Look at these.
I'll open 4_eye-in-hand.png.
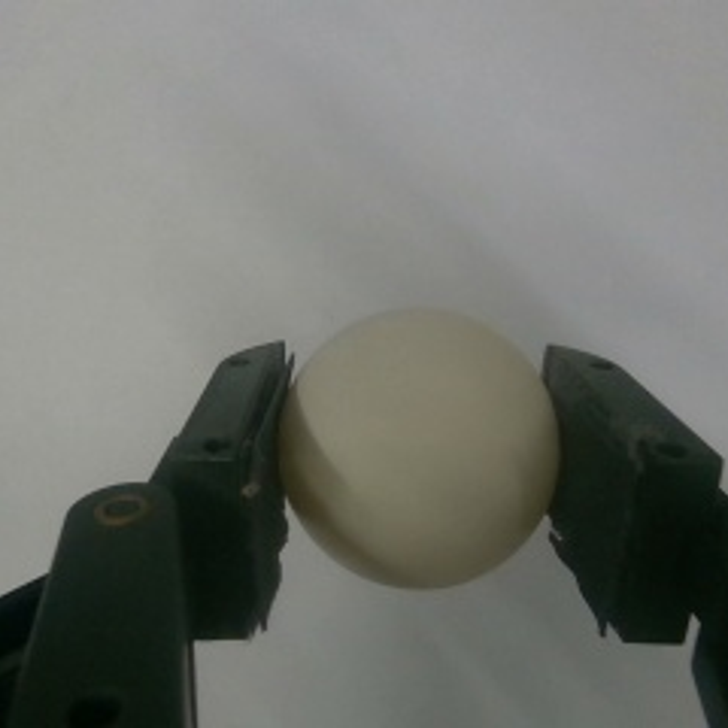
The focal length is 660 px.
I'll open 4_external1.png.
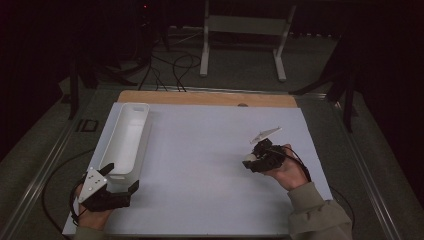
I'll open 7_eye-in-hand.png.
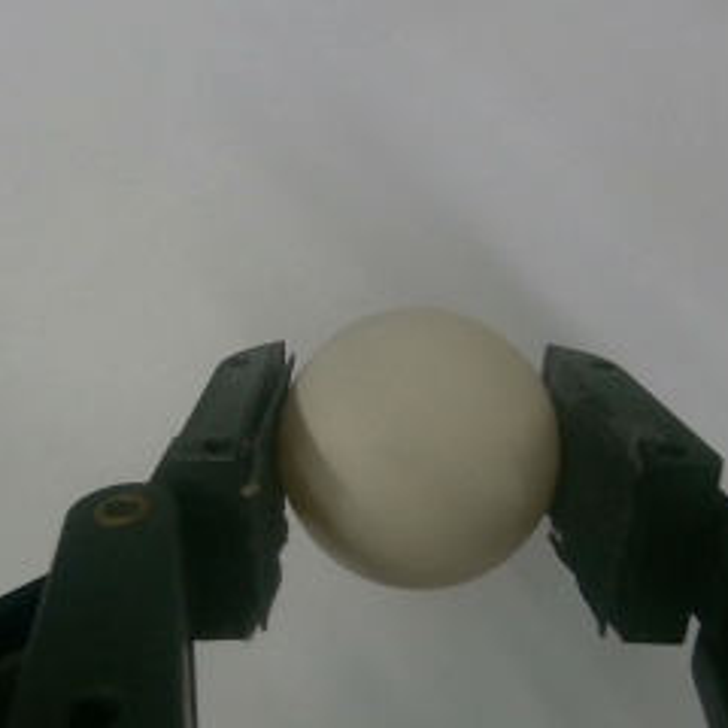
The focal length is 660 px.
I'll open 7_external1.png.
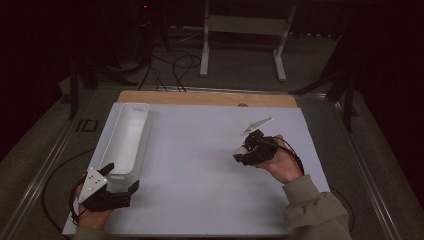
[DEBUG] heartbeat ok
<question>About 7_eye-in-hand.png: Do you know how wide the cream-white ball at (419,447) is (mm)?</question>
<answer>about 38 mm</answer>
